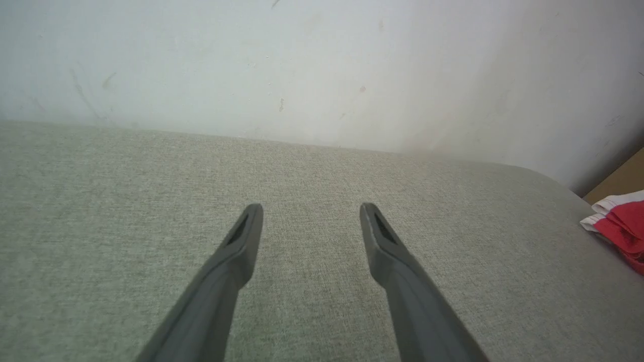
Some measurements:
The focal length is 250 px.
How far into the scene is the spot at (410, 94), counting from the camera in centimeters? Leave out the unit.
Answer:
42.0
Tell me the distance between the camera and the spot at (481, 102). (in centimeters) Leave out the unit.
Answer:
46.8
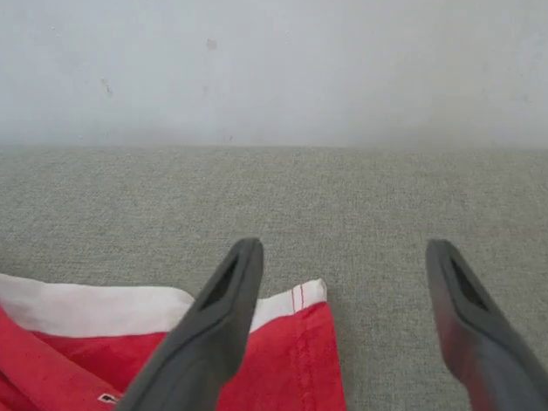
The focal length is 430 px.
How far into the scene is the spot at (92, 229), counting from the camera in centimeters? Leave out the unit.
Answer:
30.0
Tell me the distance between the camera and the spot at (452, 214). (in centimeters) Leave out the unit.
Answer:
27.4
